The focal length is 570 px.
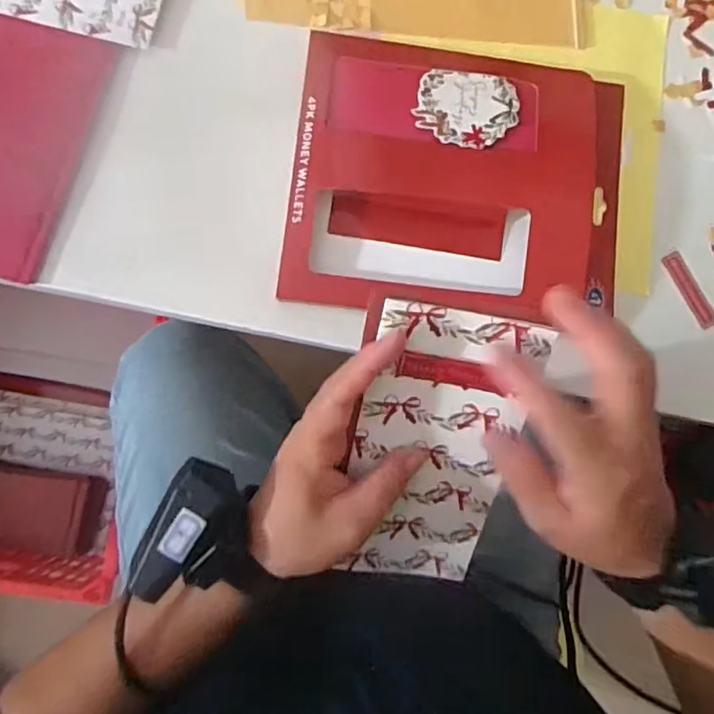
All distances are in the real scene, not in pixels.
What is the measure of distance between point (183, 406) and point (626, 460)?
1.228ft

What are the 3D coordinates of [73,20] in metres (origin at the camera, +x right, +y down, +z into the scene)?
(-0.201, -0.239, 0.405)

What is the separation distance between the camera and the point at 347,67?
1.329ft

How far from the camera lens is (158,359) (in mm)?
512

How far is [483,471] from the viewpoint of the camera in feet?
1.045

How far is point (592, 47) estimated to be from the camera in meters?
0.433

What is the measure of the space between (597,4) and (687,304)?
24.1cm

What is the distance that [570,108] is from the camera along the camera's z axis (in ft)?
1.316

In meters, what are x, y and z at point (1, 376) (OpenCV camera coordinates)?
(-0.517, 0.028, 0.830)

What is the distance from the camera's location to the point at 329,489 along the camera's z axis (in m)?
0.292

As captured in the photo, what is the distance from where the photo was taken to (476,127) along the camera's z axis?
39.6 centimetres

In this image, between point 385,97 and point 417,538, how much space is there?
0.297 m

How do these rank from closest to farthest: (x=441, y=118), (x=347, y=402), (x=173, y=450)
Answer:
1. (x=347, y=402)
2. (x=441, y=118)
3. (x=173, y=450)

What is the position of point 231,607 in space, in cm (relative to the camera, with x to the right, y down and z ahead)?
(-7.1, 14.2, 32.3)

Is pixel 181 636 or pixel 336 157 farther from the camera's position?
pixel 336 157

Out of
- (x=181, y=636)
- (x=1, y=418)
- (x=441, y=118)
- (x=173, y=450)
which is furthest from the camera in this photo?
(x=1, y=418)

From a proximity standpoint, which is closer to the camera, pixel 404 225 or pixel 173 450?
pixel 404 225

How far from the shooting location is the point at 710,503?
2.017 ft

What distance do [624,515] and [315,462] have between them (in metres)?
0.150

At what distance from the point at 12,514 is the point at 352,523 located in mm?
646

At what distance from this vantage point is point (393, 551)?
34.7 centimetres

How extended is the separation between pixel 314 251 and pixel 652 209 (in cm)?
25.4

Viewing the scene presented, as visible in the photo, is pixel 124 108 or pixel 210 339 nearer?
pixel 124 108
